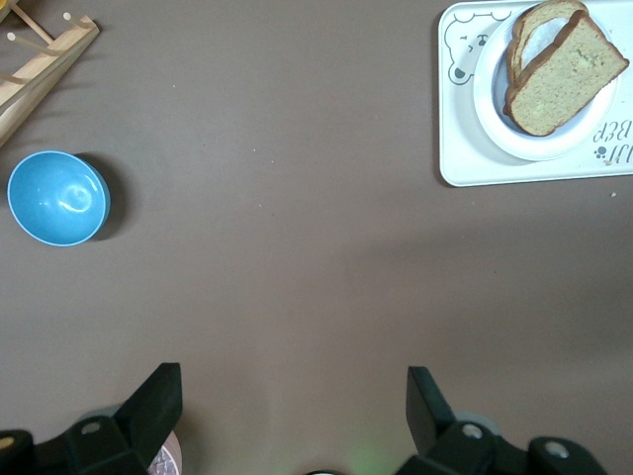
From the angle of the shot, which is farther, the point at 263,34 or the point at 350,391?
the point at 350,391

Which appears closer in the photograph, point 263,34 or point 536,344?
point 263,34

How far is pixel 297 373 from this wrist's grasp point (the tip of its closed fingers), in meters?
0.528

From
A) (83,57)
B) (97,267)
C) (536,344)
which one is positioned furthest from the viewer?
(536,344)

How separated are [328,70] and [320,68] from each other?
0.040 ft

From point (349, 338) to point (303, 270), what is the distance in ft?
0.475

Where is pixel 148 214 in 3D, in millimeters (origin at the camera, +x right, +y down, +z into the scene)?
(-269, -44, 602)

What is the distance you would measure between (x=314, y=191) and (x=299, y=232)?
0.069 metres

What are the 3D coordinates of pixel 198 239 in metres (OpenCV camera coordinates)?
(-0.194, -0.003, 0.613)

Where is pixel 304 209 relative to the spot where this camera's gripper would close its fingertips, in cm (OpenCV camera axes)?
(-1.4, -11.4, 44.7)

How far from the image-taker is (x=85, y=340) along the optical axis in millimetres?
636

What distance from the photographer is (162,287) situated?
625 millimetres

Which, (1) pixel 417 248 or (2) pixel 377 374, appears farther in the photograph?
(2) pixel 377 374

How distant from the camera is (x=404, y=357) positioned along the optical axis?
0.667 meters

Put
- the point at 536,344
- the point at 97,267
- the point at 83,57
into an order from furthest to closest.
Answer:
the point at 536,344 > the point at 97,267 > the point at 83,57

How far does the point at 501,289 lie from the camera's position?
646 mm

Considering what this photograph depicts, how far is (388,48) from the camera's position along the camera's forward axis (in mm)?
573

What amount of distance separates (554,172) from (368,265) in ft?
1.101

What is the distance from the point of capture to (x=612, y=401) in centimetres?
69.9

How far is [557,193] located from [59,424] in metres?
0.931

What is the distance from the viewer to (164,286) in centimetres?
62.5

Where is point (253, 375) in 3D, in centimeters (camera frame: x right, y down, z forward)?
(-11.4, 23.1, 66.1)

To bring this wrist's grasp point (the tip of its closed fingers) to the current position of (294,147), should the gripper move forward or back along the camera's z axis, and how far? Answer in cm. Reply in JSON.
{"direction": "forward", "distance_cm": 42.9}

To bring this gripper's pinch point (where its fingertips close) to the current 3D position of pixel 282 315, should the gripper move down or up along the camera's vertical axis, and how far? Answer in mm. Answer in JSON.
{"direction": "down", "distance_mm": 60}

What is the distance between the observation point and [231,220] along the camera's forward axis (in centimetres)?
61.0

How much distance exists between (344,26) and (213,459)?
76.0 centimetres

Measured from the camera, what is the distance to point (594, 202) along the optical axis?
2.059 feet
